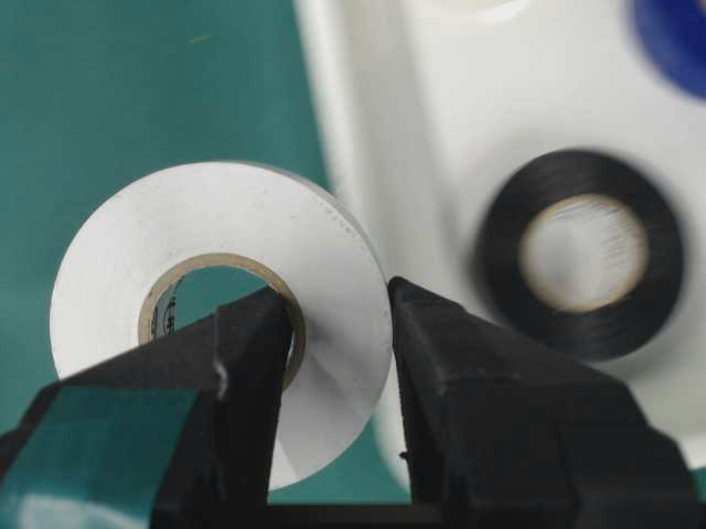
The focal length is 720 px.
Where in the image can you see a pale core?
[220, 304]

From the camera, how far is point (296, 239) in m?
0.13

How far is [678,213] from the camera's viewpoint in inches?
9.41

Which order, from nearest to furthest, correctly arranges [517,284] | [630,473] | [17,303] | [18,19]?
1. [630,473]
2. [517,284]
3. [17,303]
4. [18,19]

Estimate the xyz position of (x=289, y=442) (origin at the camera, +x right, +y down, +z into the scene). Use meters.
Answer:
(-0.012, 0.034, 0.146)

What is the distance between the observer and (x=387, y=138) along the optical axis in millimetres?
260

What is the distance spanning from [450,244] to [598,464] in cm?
18.1

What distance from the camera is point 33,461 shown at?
0.253 feet

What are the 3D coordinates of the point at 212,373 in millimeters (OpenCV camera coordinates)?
(-18, 13, 94)

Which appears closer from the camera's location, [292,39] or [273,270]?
[273,270]

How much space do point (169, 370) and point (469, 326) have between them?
49 millimetres

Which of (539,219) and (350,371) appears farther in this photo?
(539,219)

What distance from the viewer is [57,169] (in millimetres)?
266

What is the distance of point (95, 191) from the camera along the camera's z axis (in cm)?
26.4

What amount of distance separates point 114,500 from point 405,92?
214 mm

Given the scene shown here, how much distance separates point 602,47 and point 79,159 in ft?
0.65

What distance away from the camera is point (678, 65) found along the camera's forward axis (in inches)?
9.93

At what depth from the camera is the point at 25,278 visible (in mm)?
257
